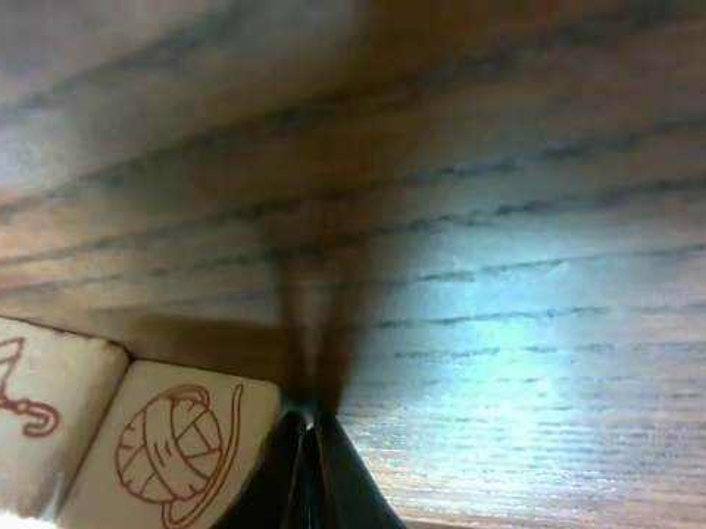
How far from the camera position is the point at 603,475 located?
95 millimetres

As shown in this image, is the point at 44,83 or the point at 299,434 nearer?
the point at 44,83

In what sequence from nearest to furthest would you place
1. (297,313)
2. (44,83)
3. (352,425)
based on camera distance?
1. (44,83)
2. (297,313)
3. (352,425)

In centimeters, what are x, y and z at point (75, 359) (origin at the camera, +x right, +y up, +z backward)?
(-4.8, -1.7, -7.9)

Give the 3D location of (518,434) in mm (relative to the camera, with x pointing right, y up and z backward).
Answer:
(29, -30, -87)

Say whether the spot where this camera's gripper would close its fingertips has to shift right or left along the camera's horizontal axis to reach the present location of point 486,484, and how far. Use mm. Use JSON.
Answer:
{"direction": "right", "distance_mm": 39}

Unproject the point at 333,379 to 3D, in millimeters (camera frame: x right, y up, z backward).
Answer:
(-4, -19, -81)

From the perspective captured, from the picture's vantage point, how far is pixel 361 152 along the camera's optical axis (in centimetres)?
4.5

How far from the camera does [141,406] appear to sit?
0.080 metres

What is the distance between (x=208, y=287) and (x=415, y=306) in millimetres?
28

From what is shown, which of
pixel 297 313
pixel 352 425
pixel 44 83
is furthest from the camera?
pixel 352 425

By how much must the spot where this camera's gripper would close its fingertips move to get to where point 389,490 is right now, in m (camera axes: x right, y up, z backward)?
(0.018, -0.023, -0.028)

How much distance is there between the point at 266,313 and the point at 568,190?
0.042 metres

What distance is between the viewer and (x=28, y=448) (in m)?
0.071

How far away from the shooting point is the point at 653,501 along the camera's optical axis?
0.102m

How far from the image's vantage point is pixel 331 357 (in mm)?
76

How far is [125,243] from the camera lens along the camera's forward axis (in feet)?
0.198

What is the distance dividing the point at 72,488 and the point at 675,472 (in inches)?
4.06

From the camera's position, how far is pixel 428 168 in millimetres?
46

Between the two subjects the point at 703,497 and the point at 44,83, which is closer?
the point at 44,83

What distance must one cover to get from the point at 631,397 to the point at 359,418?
0.044 meters

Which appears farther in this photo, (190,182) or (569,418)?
(569,418)

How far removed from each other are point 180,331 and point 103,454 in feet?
0.081

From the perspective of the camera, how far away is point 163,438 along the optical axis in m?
0.077

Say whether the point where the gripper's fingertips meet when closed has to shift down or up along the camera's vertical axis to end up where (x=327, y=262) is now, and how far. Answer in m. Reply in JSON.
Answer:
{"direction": "up", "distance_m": 0.035}

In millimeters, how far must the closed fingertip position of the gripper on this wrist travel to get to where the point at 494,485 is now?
45

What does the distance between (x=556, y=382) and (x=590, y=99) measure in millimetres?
46
